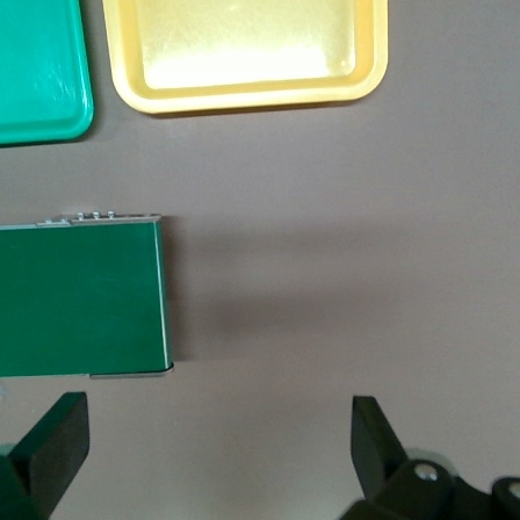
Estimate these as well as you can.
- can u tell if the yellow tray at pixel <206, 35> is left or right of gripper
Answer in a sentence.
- I'm going with left.
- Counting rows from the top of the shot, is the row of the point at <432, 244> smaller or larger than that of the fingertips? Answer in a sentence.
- The row number is smaller for the point at <432, 244>.
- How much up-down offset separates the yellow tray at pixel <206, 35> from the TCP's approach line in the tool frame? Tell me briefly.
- 23.3 cm up relative to the gripper axis.
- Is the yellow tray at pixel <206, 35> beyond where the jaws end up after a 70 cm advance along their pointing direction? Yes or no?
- No.
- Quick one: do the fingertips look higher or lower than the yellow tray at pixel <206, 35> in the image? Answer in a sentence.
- The fingertips are lower in the image.
